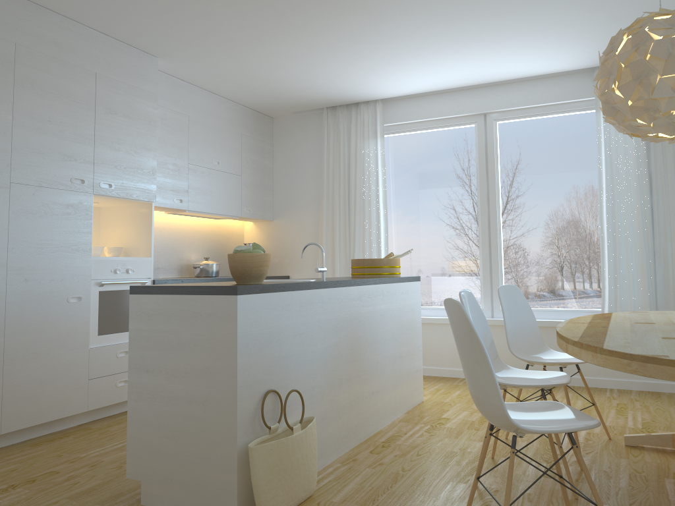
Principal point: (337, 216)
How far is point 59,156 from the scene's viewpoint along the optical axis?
12.4 ft

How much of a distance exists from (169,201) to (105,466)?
2.39m

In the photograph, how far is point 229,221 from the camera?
633 centimetres

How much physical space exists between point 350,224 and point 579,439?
3.04m

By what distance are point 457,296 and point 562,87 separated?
6.94 ft

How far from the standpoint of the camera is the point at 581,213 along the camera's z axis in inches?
201

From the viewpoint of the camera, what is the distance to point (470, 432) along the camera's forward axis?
11.8ft

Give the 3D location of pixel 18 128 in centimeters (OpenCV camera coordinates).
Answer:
(-192, -53, 352)

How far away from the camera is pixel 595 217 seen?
199 inches

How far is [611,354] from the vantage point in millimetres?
1988

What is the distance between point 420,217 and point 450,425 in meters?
2.41

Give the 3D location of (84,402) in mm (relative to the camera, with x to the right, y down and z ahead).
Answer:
(-1663, 1225, 3839)

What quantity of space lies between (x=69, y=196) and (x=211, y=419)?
82.9 inches

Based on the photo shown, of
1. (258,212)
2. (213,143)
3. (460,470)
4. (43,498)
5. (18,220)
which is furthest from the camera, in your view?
(258,212)

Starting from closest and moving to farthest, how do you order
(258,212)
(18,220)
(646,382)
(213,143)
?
(18,220) < (646,382) < (213,143) < (258,212)

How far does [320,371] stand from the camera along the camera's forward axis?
3.01m

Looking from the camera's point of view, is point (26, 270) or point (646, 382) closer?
point (26, 270)

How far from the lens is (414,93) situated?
5.66 meters

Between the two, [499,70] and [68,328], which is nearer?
[68,328]

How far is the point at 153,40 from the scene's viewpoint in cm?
428

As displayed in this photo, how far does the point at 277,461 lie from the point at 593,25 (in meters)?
3.57

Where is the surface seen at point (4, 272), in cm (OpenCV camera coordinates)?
(-193, 33, 339)
